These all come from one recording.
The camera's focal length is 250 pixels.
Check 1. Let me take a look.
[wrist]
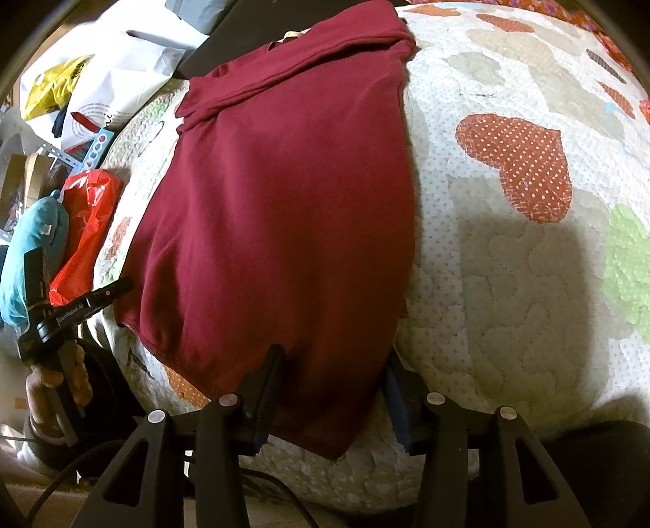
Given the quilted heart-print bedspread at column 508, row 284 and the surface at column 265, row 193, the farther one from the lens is the surface at column 265, row 193.
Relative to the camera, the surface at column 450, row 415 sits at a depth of 6.6 cm.
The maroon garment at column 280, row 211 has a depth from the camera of 15.8 cm.
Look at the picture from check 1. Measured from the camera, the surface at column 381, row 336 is 12.3 cm away.
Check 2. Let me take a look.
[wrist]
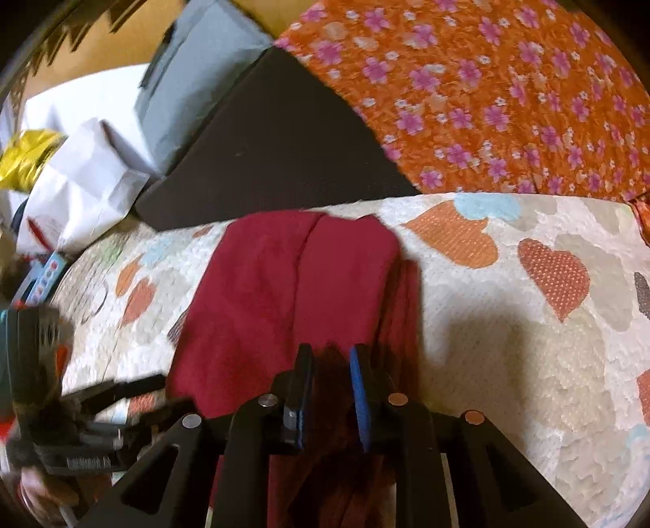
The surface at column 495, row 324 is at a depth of 16.4 cm.
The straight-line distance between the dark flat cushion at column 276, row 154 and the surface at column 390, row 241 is 24.1 cm.
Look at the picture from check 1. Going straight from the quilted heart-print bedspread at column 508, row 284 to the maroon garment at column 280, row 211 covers 14.3 cm.
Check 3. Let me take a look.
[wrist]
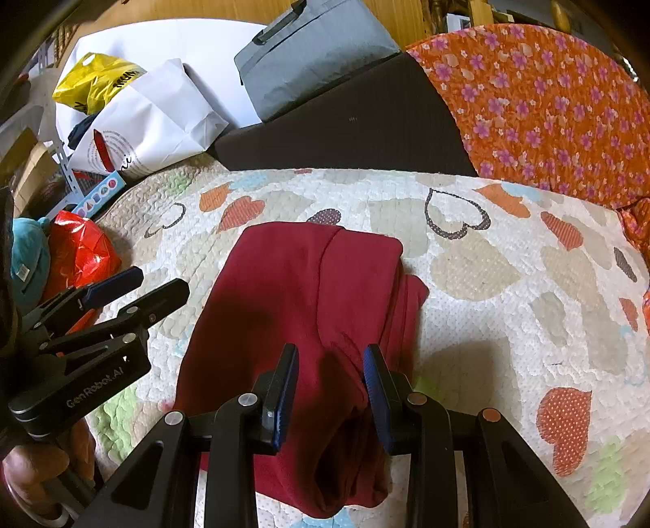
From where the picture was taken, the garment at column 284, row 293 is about 21.7 cm away.
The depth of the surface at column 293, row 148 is 50.1 cm.
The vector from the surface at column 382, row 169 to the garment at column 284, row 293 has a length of 37.0 cm.
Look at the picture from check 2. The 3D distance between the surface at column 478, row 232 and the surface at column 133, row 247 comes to 68.1 cm.
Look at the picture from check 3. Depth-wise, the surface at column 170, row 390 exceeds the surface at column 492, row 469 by 17.1 cm.
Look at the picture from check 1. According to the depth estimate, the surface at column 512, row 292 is 10.3 cm from the camera.
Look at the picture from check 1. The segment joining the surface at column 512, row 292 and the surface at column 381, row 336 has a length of 7.4 cm.
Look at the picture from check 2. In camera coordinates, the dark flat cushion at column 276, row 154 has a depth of 31.6 cm.
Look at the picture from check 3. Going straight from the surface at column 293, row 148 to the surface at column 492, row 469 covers 59.6 cm.
